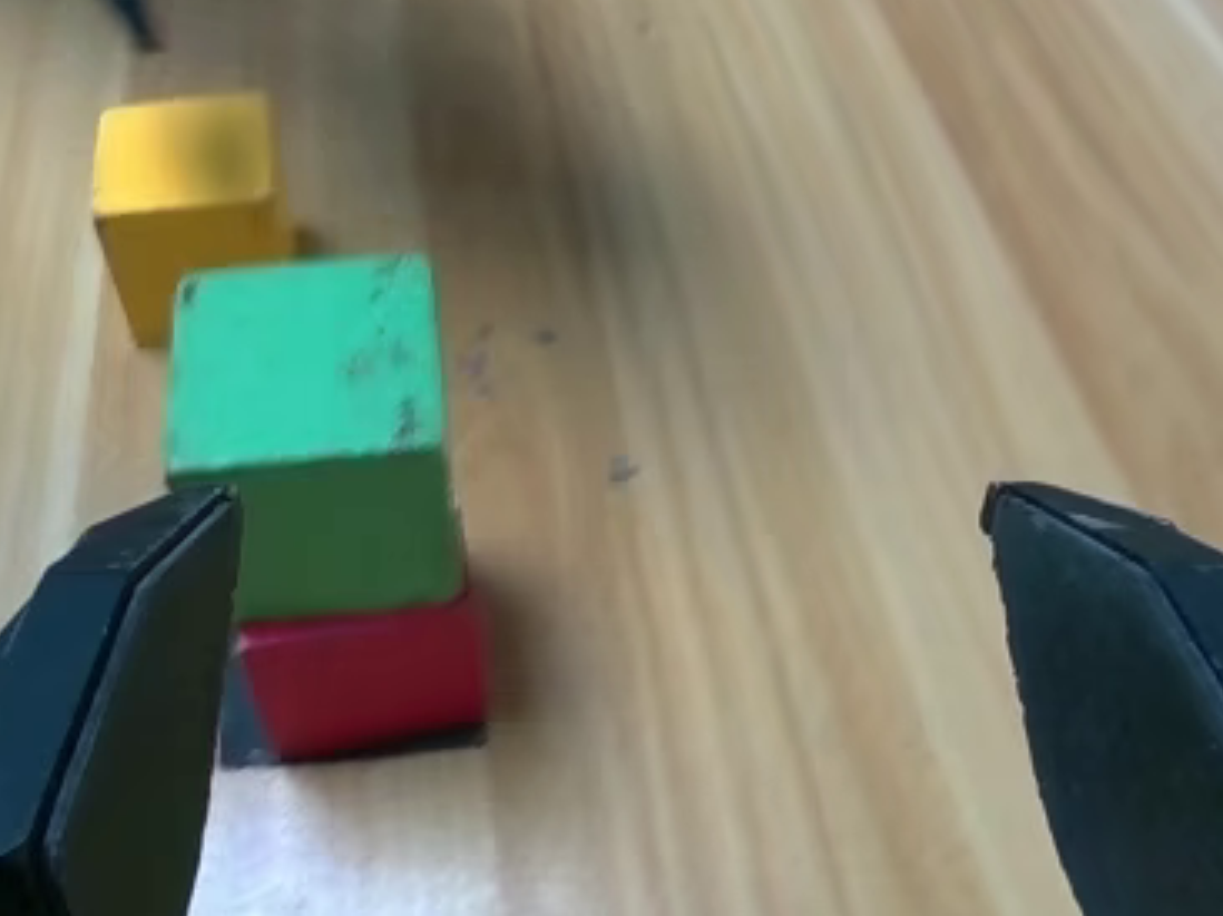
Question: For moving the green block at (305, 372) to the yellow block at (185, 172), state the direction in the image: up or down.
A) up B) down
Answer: A)

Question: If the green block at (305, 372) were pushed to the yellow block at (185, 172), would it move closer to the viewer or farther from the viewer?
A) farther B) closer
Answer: A)

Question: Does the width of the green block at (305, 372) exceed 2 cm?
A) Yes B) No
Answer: A)

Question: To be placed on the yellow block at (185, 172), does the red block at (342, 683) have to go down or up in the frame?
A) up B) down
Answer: A)

